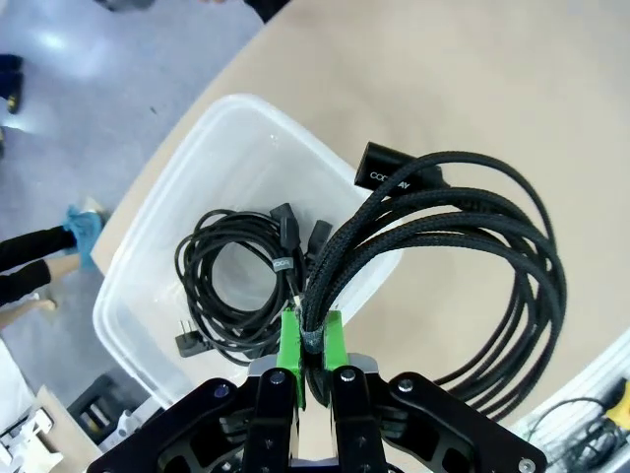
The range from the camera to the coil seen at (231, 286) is 0.428 m.
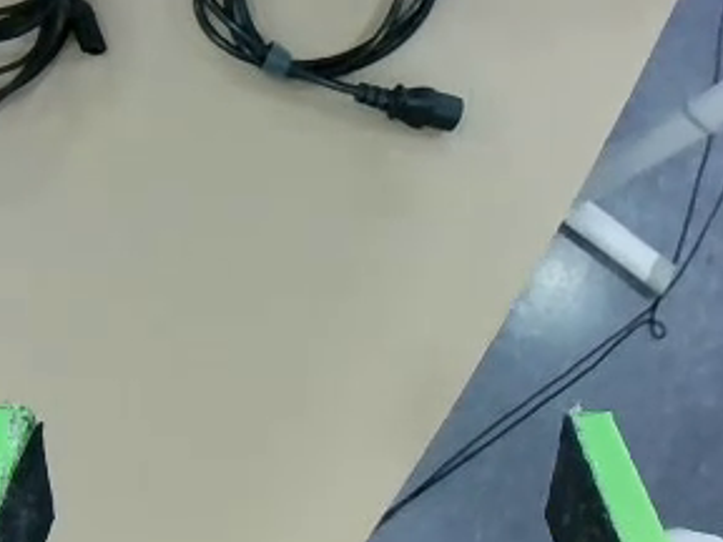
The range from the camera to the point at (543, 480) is 1.497 m.
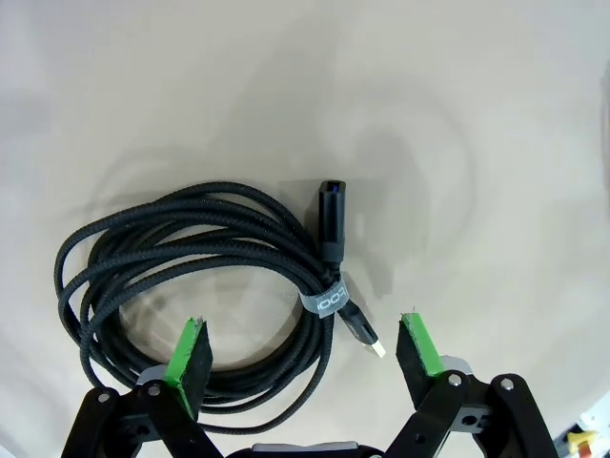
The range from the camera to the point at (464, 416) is 0.089 m.
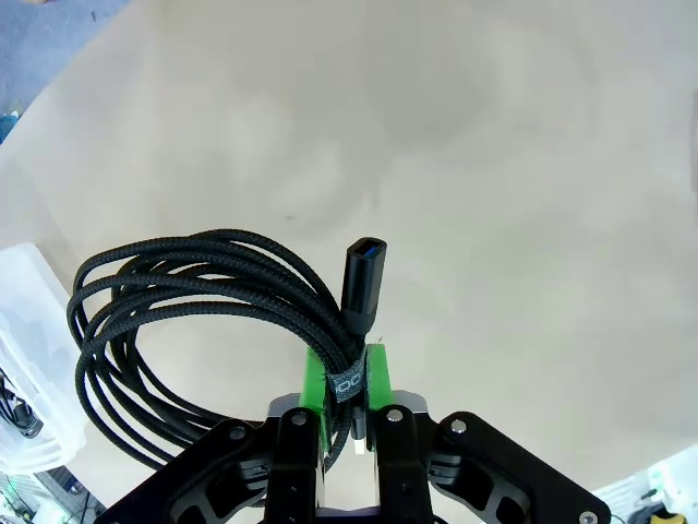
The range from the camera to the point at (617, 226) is 0.227 m.
